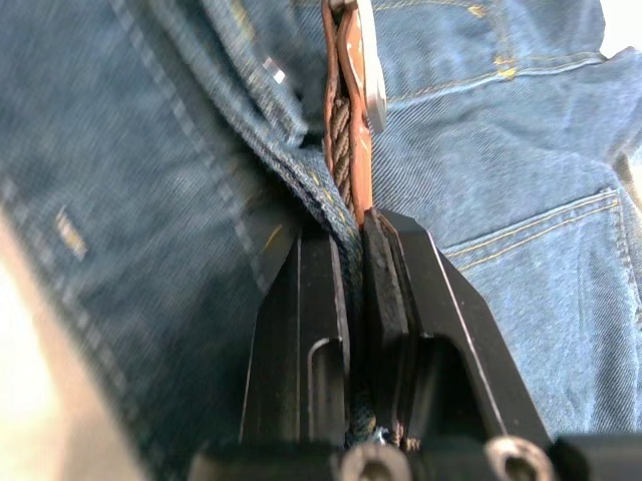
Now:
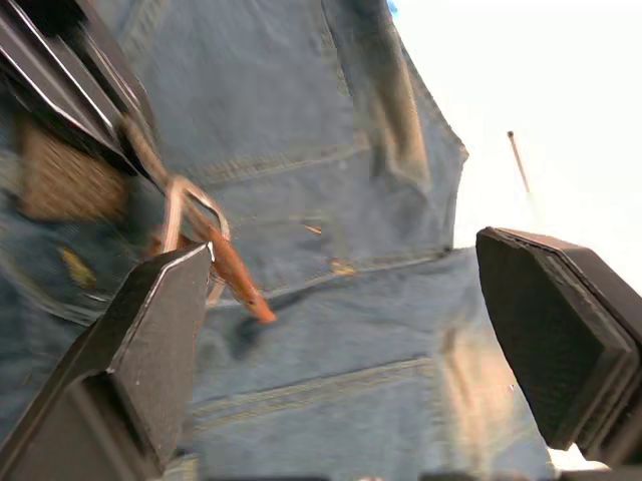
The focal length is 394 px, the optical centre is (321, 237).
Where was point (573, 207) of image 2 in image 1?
out of view
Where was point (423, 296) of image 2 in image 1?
[593, 113]
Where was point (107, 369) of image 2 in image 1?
on the gripper
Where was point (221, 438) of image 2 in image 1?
hidden
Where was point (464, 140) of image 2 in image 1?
out of view
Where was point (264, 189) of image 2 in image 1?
out of view
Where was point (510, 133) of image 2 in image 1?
out of view
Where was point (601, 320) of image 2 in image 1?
on the gripper
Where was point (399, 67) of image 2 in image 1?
out of view
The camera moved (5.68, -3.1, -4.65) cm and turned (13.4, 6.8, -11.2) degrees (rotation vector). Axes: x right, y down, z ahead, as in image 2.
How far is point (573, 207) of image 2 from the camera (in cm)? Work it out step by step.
Same point in image 1: out of view, so can't triangulate
Estimated depth: about 54.3 cm
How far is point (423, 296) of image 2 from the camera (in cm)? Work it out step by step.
Same point in image 1: (593, 113)
Lens distortion: small
With the camera's turn undone = (593, 113) rotated by (-13.4, -6.8, 11.2) degrees = (531, 258)
Shift in x = 531 - 423 = 108 px
Pixels from centre = 531 - 321 = 210 px
Depth = (focal length * move right - pixels from centre * move ahead) / shift = (394 * 5.68 - 210 * (-4.65)) / 108 = (2237.92 - (-976.5)) / 108 = 3214.42 / 108 = 29.8 cm
